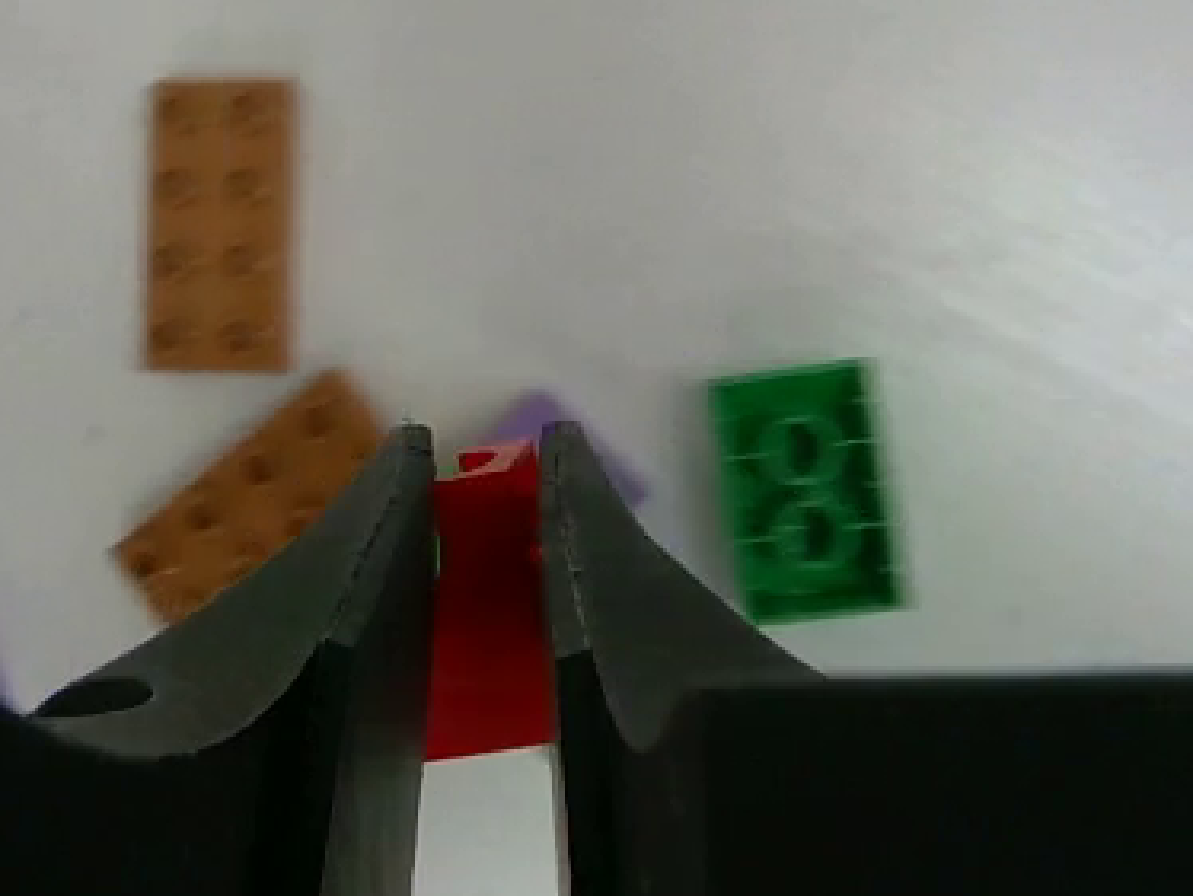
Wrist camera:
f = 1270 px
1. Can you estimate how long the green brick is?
around 4.6 centimetres
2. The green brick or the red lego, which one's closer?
the red lego
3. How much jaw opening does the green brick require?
around 3.0 centimetres
